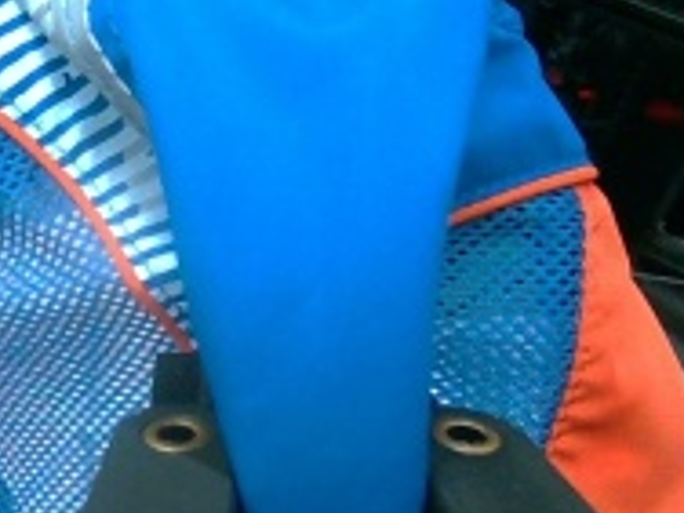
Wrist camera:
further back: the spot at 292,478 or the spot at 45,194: spot at 45,194
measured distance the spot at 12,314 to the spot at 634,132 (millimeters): 2114
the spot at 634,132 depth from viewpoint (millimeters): 2065
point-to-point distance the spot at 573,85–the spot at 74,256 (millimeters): 2152
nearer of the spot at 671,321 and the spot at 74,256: spot at 74,256
